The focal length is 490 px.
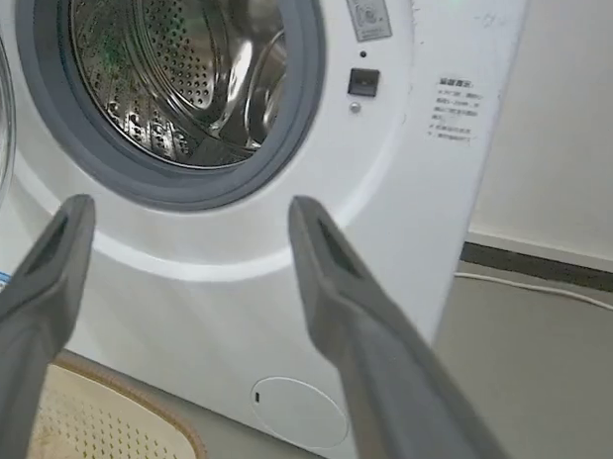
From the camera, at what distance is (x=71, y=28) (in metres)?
0.517

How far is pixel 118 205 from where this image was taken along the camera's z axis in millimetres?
536

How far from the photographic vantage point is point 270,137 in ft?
1.466

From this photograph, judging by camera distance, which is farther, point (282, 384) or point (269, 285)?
point (282, 384)

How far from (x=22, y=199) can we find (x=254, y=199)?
305 millimetres

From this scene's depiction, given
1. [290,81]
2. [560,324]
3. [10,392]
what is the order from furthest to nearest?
[560,324], [290,81], [10,392]

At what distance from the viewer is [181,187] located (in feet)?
1.667

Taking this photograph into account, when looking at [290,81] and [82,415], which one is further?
[82,415]

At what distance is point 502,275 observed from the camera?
40.44 inches

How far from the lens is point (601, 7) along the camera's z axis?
79.3 cm

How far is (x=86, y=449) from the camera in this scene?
0.558m

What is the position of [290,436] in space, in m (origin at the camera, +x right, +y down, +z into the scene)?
(-0.022, 0.251, 0.629)

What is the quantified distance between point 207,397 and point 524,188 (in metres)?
0.657

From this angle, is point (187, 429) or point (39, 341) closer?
point (39, 341)

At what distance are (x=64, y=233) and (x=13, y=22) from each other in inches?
19.57

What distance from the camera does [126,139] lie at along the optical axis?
0.572m

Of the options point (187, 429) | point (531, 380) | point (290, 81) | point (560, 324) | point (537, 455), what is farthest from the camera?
point (560, 324)

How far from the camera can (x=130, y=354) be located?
641 millimetres

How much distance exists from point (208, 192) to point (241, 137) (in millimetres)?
376

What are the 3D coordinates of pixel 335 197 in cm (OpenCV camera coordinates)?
(2.5, -3.0, 46.0)

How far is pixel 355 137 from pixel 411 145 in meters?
0.049

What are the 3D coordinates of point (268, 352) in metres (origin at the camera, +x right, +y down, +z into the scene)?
(-0.043, 0.136, 0.564)

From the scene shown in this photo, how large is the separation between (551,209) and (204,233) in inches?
26.91
